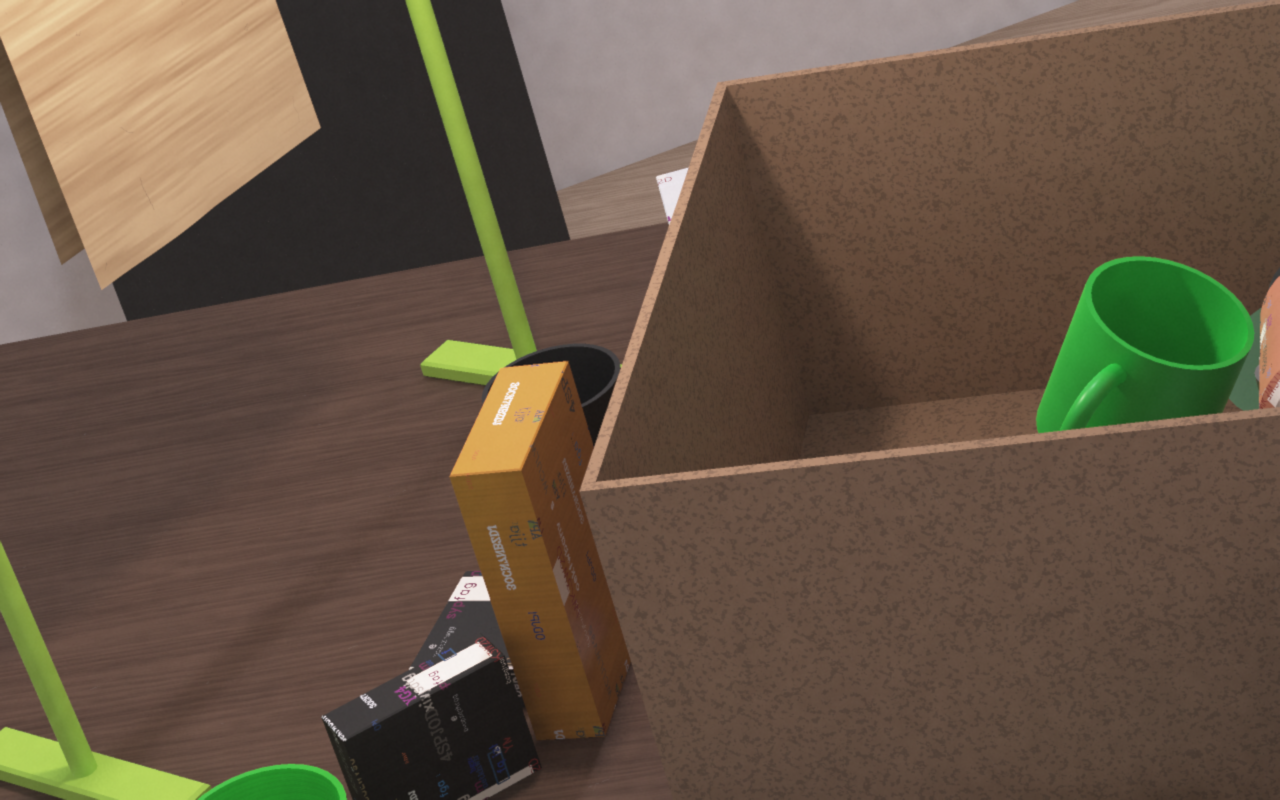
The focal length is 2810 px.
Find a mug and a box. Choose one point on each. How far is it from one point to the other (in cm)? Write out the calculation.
Mug: at (1157, 326), depth ≈ 135.1 cm
Box: at (542, 549), depth ≈ 137.8 cm
Gap across the image ≈ 31.6 cm
Depth gap = 137.8 - 135.1 = 2.7 cm
Straight-line distance = sqrt(gap across the image^2 + depth gap^2) = sqrt(31.6^2 + 2.7^2) = 31.7 cm
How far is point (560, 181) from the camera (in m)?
4.107
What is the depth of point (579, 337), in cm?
180.7
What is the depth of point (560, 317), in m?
1.836
